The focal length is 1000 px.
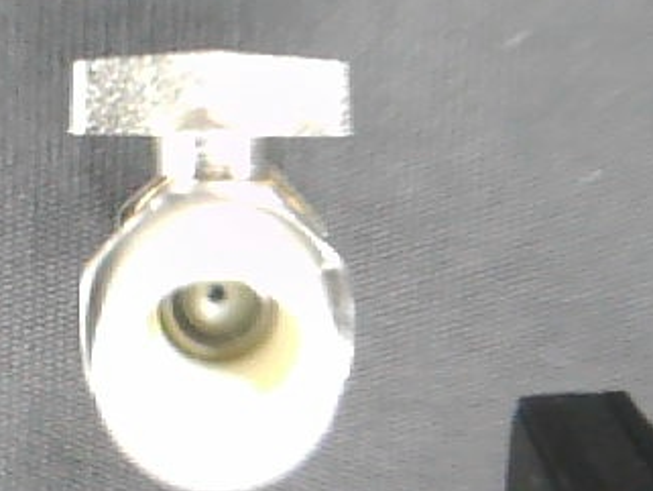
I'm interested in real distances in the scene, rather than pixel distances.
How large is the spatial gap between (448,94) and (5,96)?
9.5 cm

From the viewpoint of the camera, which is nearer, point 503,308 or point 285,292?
point 285,292

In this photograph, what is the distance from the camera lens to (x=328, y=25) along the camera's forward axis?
8.32 inches

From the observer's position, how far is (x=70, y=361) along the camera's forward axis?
0.22m

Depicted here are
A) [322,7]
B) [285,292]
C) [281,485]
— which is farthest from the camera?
[281,485]

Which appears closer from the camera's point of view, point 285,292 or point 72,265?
point 285,292

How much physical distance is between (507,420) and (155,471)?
0.10 meters

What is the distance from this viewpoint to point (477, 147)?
220 millimetres

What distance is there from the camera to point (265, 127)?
6.44 inches

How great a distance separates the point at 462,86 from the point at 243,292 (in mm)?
84

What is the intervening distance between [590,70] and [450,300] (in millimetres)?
57

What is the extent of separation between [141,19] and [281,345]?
0.290ft

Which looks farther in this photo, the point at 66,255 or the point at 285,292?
the point at 66,255

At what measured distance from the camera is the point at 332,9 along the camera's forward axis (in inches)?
8.29

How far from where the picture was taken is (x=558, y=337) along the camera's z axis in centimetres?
23.2

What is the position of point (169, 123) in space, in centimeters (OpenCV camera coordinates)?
(-2.6, -2.0, 16.3)

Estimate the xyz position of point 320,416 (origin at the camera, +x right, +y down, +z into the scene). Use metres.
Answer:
(-0.001, 0.026, 0.155)

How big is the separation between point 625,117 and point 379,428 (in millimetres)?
86

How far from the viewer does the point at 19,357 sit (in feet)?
0.73

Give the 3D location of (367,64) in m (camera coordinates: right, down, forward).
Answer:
(0.009, -0.039, 0.214)

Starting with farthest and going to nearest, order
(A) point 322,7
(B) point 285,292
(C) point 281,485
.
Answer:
(C) point 281,485 → (A) point 322,7 → (B) point 285,292

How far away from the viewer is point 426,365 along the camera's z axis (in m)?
0.23

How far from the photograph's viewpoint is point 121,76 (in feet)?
0.55
